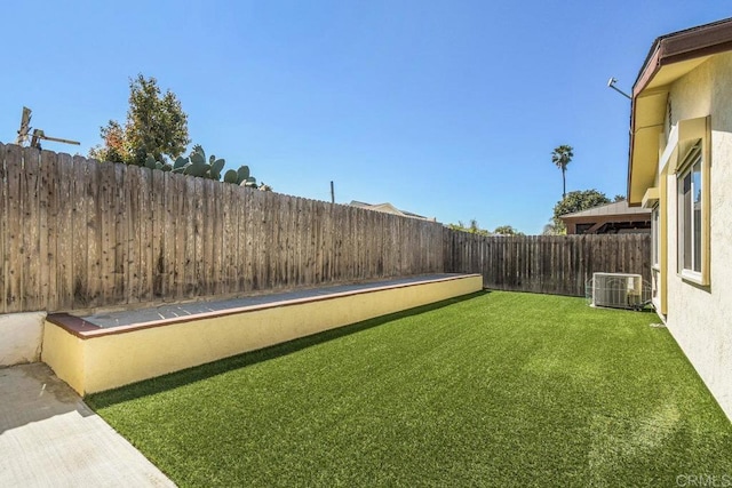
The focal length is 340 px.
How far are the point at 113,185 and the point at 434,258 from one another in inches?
356

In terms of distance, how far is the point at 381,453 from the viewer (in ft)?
7.20

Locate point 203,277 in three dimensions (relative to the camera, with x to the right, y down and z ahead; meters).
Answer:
(-2.53, 0.51, 5.30)

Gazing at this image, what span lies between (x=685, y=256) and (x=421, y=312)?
4.22m

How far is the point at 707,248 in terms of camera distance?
3279mm

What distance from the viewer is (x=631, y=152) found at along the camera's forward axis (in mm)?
6801

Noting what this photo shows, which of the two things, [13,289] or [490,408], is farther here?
[13,289]

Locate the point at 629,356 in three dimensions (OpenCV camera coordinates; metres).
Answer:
(3.34, 1.42, 4.33)

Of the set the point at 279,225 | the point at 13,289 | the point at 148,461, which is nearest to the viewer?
the point at 148,461

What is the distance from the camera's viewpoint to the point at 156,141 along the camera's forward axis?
1742cm

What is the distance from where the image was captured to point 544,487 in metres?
1.86

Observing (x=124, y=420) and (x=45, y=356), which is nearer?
(x=124, y=420)

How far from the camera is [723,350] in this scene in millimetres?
2855

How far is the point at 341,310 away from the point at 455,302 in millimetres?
3768

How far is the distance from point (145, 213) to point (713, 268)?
646cm

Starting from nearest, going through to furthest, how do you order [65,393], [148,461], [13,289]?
1. [148,461]
2. [65,393]
3. [13,289]

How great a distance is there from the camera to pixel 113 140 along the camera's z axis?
58.0 ft

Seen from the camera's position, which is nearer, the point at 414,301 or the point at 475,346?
the point at 475,346

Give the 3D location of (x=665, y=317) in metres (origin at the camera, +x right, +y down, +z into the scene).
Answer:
(5.44, 1.33, 6.21)

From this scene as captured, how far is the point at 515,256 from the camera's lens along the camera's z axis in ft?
38.0

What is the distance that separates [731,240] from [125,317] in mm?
6015

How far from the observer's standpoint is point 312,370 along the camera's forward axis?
147 inches

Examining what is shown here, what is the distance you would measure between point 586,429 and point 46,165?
19.5 ft
